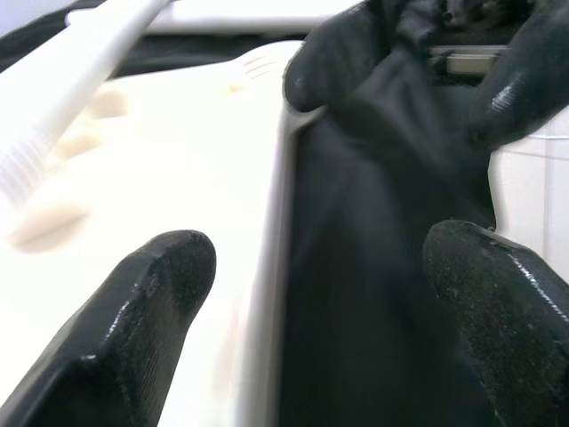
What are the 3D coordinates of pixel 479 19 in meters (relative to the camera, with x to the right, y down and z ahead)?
(0.072, -0.074, 0.134)

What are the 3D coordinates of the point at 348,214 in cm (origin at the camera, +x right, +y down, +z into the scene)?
(2.8, 0.0, 16.5)

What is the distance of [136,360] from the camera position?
0.06 m

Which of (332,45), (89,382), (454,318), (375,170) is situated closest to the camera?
(89,382)

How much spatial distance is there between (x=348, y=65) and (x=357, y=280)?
0.08 m

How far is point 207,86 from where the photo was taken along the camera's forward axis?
0.21m

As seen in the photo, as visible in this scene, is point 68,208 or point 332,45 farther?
point 68,208

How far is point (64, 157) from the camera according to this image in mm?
189

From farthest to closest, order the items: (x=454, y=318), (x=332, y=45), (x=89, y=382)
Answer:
(x=332, y=45)
(x=454, y=318)
(x=89, y=382)

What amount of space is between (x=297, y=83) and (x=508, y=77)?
6.4 cm

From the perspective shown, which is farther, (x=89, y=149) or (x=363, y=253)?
(x=89, y=149)

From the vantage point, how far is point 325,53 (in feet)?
0.44

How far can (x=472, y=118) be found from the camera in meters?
0.10

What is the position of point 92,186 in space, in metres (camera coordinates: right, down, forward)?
(-0.102, -0.015, 0.188)

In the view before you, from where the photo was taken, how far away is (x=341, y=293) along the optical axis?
0.14 metres

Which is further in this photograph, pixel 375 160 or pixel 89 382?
pixel 375 160

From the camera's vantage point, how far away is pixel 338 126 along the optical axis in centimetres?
20.8

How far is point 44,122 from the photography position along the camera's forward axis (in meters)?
0.16

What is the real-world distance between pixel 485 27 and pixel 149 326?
0.15 meters

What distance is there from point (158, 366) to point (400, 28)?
152 millimetres

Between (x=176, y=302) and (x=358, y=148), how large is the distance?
0.14 m

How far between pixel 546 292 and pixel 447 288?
0.094 feet

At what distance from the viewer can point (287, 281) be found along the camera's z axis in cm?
14.7
